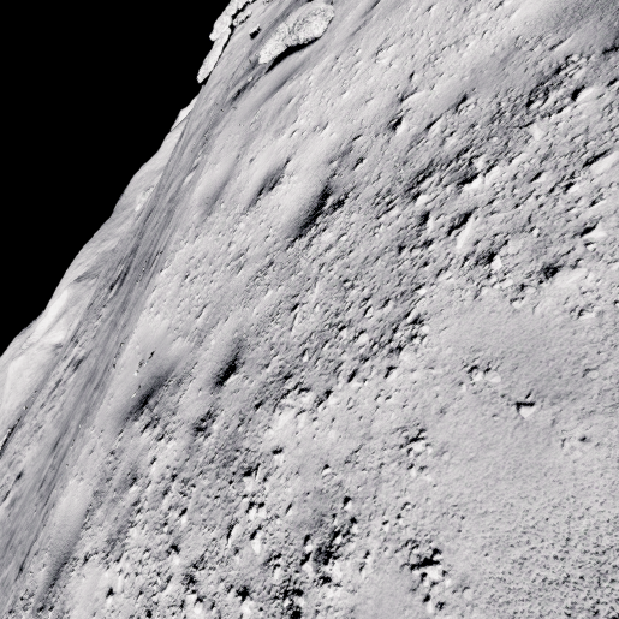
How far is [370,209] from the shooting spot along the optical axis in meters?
2.45

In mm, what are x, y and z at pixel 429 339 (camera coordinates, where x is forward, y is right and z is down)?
(1620, 499, 123)

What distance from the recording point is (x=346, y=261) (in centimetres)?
235

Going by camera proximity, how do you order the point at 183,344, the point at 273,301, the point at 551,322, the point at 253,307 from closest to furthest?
the point at 551,322, the point at 273,301, the point at 253,307, the point at 183,344

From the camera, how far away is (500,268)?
5.08 feet

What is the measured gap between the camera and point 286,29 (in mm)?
5315

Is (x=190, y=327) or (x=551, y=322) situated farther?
(x=190, y=327)

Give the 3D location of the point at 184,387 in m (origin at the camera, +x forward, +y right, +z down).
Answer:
(3.08, -1.01, 0.62)

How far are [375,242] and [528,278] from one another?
3.10ft

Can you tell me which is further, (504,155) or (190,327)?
(190,327)

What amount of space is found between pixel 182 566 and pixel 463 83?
10.9 feet

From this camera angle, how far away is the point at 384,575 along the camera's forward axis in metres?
1.32

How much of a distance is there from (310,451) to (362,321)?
0.67 m

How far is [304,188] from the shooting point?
330cm

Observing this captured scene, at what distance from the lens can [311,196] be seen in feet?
10.4

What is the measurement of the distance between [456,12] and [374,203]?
66.1 inches

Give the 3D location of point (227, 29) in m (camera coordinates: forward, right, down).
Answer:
(17.61, -3.86, -13.16)

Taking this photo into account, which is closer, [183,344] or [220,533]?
[220,533]

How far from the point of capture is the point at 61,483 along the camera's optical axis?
4.88m

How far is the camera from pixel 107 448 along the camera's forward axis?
382cm

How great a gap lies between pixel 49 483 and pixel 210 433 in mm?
6776

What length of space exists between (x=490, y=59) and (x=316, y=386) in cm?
224

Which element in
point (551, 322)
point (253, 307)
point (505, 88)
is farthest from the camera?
point (253, 307)
